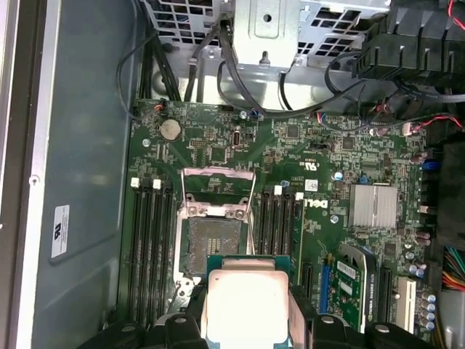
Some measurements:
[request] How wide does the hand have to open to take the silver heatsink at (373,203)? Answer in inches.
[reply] 1.8 inches
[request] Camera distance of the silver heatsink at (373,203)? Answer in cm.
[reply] 28.6 centimeters
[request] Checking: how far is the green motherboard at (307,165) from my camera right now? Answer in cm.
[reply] 29.4 centimeters
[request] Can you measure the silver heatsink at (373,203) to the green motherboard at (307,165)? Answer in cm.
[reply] 7.5 centimeters
